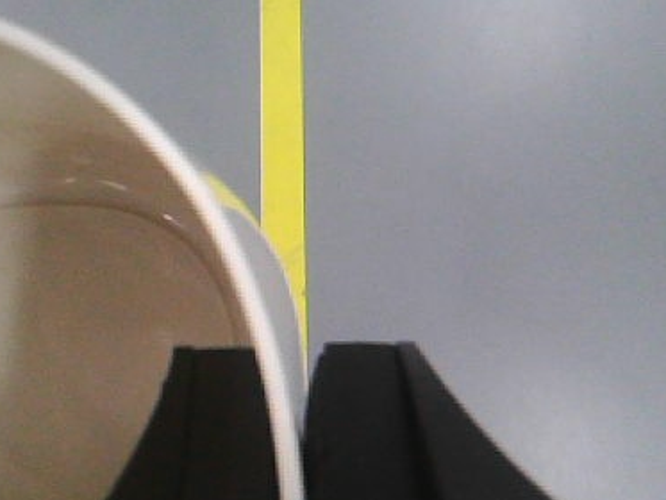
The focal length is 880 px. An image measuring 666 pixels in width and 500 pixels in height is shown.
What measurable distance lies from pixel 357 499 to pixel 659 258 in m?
1.082

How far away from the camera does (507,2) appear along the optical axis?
45.65 inches

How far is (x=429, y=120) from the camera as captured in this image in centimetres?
113.2

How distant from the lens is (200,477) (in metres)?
0.088

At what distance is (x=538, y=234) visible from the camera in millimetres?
1097

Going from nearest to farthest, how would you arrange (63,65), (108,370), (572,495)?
1. (63,65)
2. (108,370)
3. (572,495)

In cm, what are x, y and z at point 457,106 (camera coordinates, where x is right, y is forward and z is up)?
(16.1, 113.5, 18.6)

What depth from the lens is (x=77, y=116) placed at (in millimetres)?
138

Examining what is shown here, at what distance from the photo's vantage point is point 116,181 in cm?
16.9

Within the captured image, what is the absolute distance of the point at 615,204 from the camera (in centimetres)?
111.0

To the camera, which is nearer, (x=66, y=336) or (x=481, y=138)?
(x=66, y=336)

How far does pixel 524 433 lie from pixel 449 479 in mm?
1009

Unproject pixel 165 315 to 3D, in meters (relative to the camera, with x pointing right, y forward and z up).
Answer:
(-0.035, 0.187, -0.014)

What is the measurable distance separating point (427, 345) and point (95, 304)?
0.900 m

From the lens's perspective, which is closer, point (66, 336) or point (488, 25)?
point (66, 336)

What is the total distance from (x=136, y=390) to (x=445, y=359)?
90.1cm

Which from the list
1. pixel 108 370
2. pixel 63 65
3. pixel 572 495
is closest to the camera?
pixel 63 65

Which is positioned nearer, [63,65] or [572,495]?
[63,65]

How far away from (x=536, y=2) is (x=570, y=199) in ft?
0.880

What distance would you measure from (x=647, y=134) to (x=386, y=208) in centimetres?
34.1

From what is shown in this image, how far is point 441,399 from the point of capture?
100mm

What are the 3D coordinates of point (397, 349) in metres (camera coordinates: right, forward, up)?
(0.008, 0.110, -0.012)

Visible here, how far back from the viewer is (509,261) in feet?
3.571
